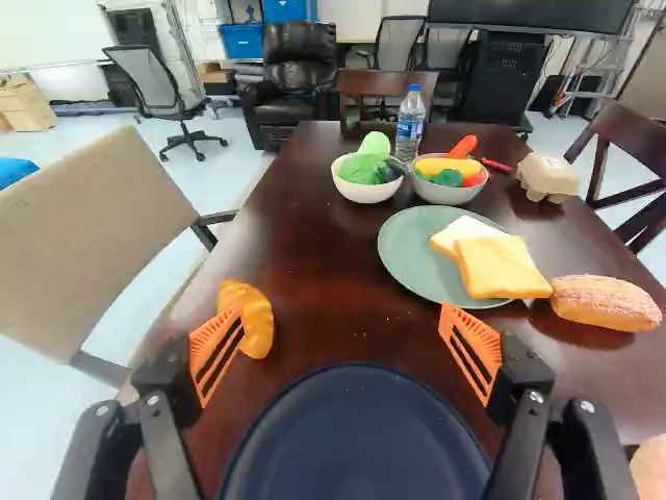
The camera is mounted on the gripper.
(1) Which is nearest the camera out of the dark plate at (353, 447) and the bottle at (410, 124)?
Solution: the dark plate
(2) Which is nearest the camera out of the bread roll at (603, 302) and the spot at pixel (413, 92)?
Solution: the bread roll at (603, 302)
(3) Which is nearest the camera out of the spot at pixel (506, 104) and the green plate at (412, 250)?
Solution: the green plate at (412, 250)
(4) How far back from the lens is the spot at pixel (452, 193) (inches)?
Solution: roughly 20.0 in
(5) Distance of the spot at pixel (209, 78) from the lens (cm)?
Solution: roughly 323.1 cm
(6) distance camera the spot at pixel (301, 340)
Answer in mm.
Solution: roughly 338 mm
